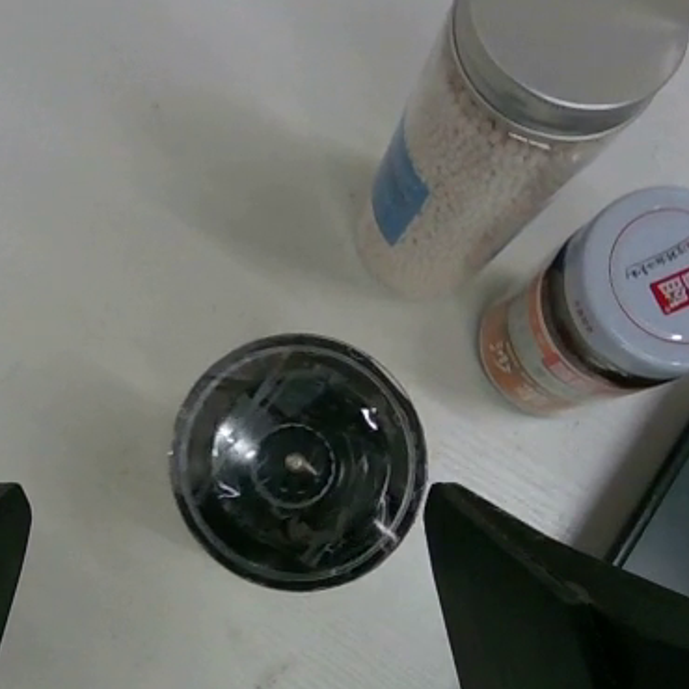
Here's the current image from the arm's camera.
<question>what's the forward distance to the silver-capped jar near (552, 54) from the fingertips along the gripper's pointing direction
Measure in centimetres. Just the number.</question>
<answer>9.6</answer>
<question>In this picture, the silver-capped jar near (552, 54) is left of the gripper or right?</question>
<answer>right</answer>
